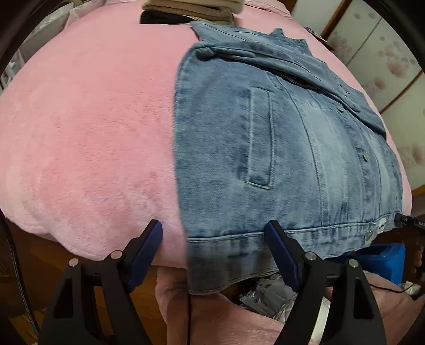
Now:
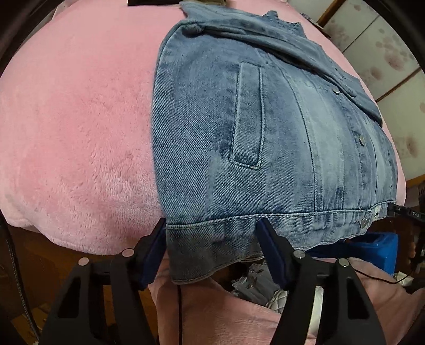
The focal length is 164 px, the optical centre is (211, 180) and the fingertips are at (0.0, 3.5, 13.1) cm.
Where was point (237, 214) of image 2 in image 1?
[252, 231]
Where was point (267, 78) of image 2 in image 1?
[276, 103]
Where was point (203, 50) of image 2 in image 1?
[216, 75]
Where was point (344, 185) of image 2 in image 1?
[348, 200]
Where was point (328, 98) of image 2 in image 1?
[333, 117]
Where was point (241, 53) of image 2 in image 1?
[251, 77]
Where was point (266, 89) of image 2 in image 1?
[275, 114]
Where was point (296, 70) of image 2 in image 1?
[302, 91]
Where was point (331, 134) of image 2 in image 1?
[335, 153]
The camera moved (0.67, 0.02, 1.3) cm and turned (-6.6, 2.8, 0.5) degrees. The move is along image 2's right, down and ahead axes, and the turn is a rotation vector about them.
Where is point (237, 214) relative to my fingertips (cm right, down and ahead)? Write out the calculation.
In image 1: (252, 231)
Lens distortion: small
Corrected for the turn = (252, 231) rotated by (6.6, -2.8, -0.5) degrees = (243, 210)
Shift in x = 243 - 237 = 6 px, too small to triangulate
Depth ≈ 10.8 cm
Right of the camera = (x - centre x) × depth / focal length = (237 - 211) × 10.8 / 164 = 1.7 cm
Down from the camera = (y - centre y) × depth / focal length = (214 - 180) × 10.8 / 164 = 2.2 cm
From the fingertips = (right, down, depth) - fingertips = (1.7, 2.2, 10.8) - (0.0, 3.5, 13.1) = (1.7, -1.3, -2.3) cm
Would the fingertips close on that exact spot? maybe
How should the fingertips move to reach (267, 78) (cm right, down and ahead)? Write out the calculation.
In image 1: (276, 103)
Lens distortion: too large to triangulate
Depth ≈ 14.4 cm
Right of the camera ≈ 6.0 cm
Down from the camera ≈ -10.9 cm
From the fingertips = (right, down, depth) - fingertips = (6.0, -10.9, 14.4) - (0.0, 3.5, 13.1) = (6.0, -14.4, 1.3) cm
Would the fingertips close on that exact spot? no
